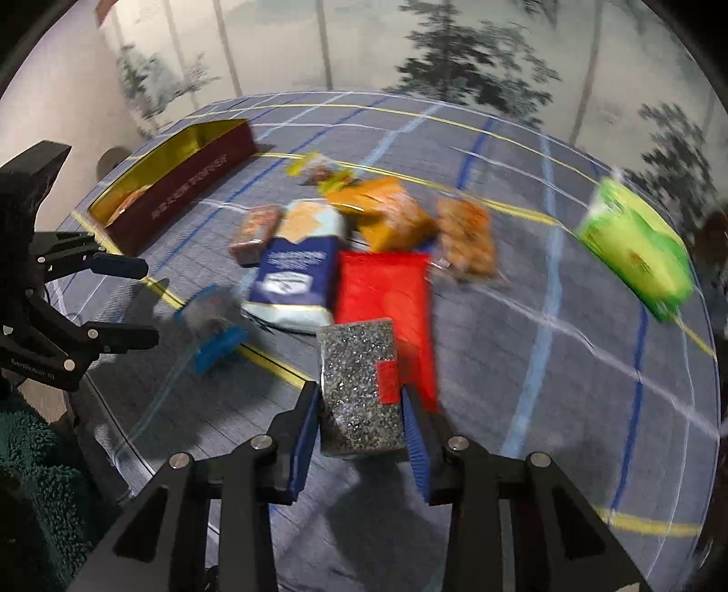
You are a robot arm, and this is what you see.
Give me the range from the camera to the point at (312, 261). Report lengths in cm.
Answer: About 18.1 centimetres.
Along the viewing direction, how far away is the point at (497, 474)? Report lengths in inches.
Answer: About 2.5 inches.
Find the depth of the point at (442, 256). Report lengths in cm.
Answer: About 18.6 centimetres.
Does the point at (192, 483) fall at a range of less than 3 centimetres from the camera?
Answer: No.
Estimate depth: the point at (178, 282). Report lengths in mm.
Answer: About 202 millimetres.
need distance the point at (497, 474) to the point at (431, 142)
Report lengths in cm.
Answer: About 35.7 centimetres.
